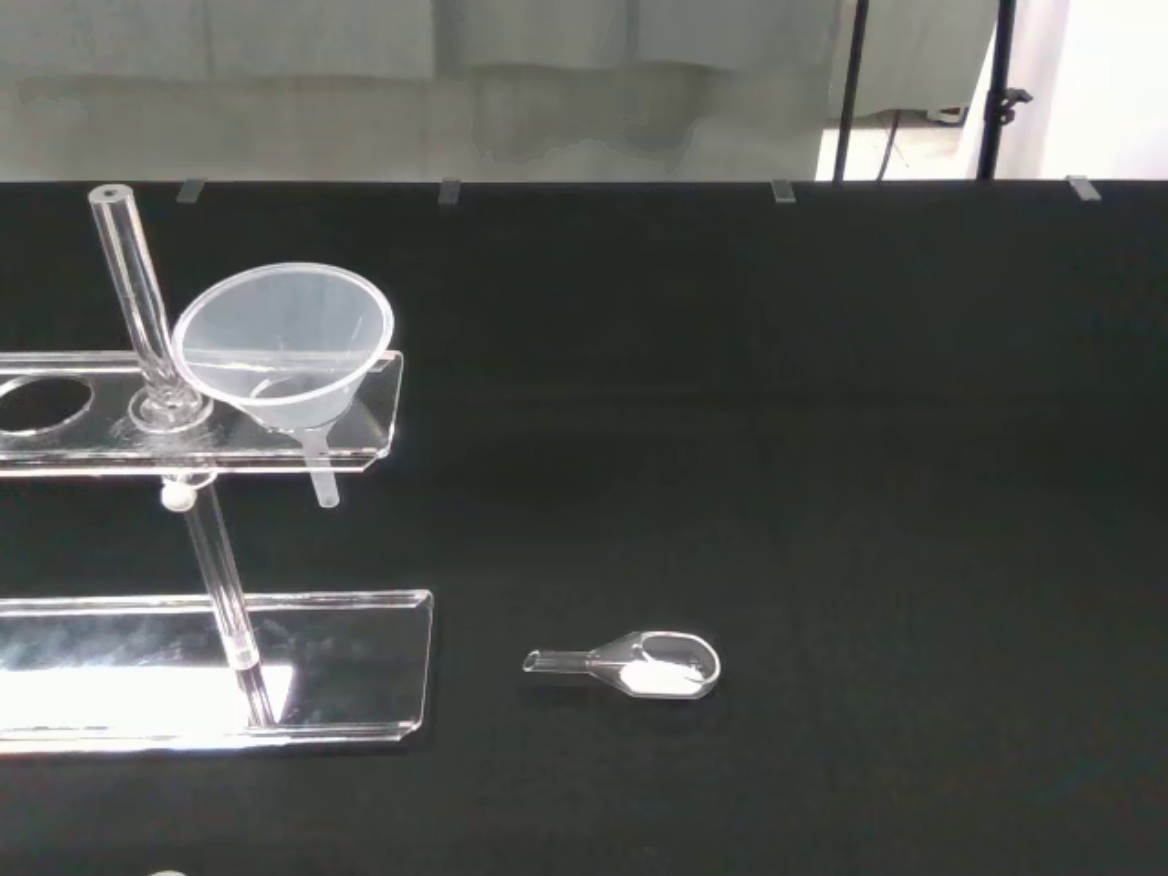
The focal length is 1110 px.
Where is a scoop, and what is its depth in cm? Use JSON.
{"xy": [643, 667], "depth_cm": 60.3}
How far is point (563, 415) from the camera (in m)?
0.788
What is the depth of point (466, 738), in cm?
58.1
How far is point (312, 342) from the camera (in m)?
0.502
